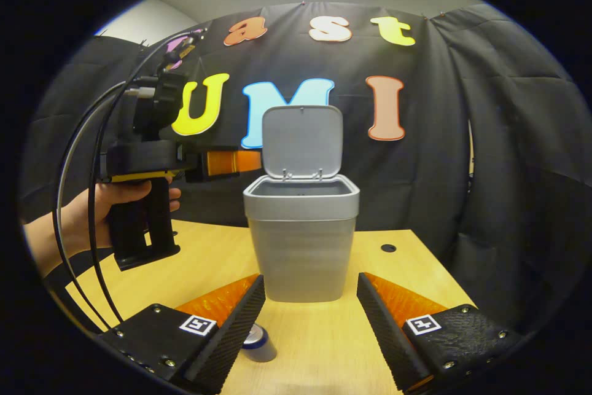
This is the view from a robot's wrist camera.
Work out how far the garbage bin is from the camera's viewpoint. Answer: In this image, the depth of the garbage bin is roughly 29.8 centimetres.
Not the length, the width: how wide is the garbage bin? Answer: The span of the garbage bin from edge to edge is 18.6 centimetres.
